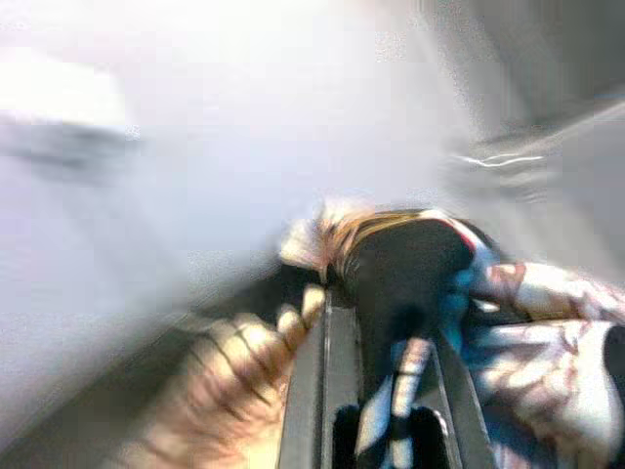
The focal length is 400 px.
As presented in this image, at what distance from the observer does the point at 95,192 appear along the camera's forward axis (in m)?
0.311

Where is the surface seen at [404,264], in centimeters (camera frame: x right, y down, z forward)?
(1.9, 0.6, 8.2)

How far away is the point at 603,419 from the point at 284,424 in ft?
0.194

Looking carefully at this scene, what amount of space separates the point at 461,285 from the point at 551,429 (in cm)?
3.1

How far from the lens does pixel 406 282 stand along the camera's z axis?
7.9cm

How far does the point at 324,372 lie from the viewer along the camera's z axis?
7.0cm

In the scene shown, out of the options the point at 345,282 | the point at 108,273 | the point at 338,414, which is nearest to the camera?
the point at 338,414

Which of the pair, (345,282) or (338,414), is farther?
(345,282)

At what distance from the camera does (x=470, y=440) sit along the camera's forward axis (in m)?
0.062

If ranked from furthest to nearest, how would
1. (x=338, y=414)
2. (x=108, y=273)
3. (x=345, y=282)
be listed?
1. (x=108, y=273)
2. (x=345, y=282)
3. (x=338, y=414)

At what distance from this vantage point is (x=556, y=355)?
0.081m

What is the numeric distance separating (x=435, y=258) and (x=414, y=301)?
12mm

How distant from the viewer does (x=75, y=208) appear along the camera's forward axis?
300 mm

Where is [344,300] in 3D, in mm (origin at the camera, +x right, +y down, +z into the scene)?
(6, 14, 81)

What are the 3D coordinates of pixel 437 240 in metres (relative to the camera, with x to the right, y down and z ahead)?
(0.027, 0.002, 0.086)

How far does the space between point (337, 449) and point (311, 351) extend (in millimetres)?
18

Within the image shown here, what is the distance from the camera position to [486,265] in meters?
0.092

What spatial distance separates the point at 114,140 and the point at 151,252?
0.324 ft

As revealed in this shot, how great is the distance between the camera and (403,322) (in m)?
0.074

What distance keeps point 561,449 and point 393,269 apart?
0.046 meters

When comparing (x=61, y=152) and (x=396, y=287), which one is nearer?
(x=396, y=287)

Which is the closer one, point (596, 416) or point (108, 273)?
point (596, 416)

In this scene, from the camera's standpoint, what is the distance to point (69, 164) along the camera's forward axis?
0.303m
